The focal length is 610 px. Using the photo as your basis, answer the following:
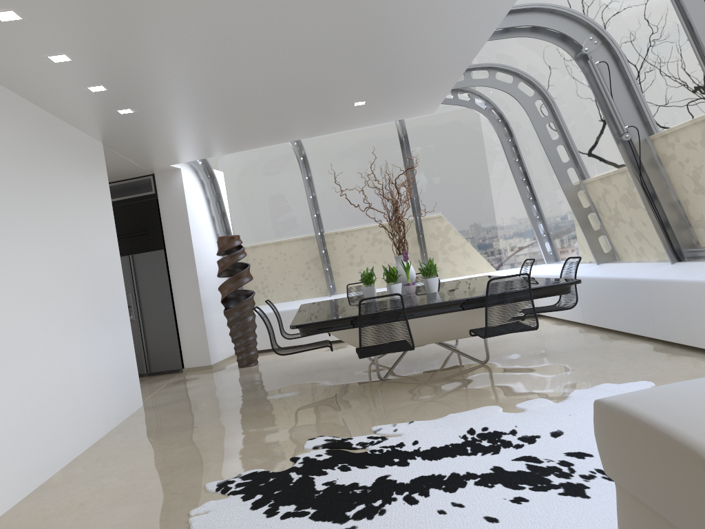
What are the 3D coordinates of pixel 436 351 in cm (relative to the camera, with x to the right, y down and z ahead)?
(100, 103, 724)

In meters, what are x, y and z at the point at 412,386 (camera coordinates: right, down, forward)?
(0.55, 1.11, 5.53)

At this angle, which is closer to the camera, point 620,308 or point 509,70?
point 620,308

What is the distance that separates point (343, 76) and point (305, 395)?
119 inches

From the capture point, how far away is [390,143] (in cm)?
904

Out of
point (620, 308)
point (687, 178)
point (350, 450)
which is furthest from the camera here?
point (620, 308)

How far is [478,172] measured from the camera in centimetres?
903

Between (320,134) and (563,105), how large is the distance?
2.99m

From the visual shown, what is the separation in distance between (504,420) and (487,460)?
0.74 meters

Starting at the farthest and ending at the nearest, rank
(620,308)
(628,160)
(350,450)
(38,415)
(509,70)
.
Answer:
(509,70)
(620,308)
(628,160)
(38,415)
(350,450)

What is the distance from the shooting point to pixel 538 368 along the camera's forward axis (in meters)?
5.46

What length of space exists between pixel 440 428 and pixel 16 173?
362 centimetres

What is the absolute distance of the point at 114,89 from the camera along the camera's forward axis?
5.04 m

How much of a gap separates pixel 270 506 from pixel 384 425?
4.50ft

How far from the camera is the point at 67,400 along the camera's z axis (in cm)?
484

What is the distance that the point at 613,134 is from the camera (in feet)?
18.7

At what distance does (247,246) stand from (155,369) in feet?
7.68

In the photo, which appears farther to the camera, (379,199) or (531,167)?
(379,199)

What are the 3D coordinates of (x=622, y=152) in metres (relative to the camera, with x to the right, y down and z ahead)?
(2.52, -1.04, 5.70)

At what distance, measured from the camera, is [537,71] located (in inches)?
273

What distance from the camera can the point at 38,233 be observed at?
479 cm

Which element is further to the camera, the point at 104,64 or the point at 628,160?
the point at 628,160

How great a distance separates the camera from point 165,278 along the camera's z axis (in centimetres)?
881
